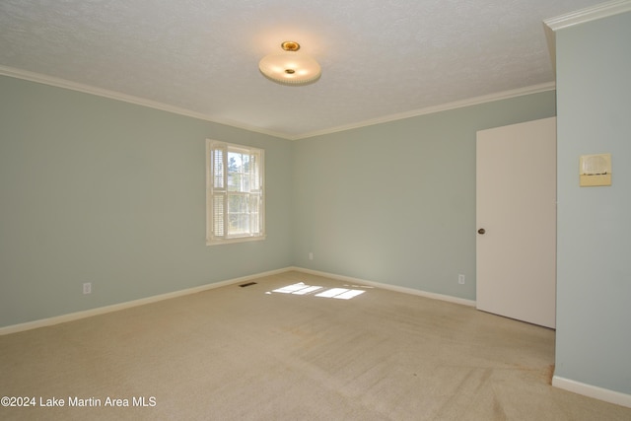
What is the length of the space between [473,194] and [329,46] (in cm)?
252

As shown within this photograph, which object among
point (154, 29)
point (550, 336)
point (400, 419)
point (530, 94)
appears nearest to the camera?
point (400, 419)

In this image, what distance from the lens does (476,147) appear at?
3562mm

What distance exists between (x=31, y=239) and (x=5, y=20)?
2.02 m

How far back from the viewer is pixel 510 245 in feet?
10.8

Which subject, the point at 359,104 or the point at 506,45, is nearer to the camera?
the point at 506,45

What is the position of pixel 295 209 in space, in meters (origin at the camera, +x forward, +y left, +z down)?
(5.78, 0.40, -0.02)

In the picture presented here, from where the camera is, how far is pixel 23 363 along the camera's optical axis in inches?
92.9

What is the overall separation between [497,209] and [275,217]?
354cm

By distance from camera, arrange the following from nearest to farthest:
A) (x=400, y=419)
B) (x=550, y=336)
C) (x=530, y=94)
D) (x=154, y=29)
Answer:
(x=400, y=419) < (x=154, y=29) < (x=550, y=336) < (x=530, y=94)

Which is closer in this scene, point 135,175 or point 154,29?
point 154,29

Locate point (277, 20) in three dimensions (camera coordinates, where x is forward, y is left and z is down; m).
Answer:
(2.13, 0.27, -1.38)

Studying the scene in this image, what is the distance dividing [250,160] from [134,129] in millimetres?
1824

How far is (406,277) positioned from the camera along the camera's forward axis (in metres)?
4.27

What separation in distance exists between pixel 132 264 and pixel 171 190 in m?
1.07

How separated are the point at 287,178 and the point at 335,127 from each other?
1.38m

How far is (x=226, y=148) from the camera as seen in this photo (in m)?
4.63

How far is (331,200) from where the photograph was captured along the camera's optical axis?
17.0 ft

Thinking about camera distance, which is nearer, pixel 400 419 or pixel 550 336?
pixel 400 419

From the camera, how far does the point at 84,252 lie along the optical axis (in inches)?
132

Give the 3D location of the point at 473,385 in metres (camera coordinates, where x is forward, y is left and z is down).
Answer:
(2.07, -1.11, 1.23)

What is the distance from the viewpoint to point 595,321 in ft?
6.50

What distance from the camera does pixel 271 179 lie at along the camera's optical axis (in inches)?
214
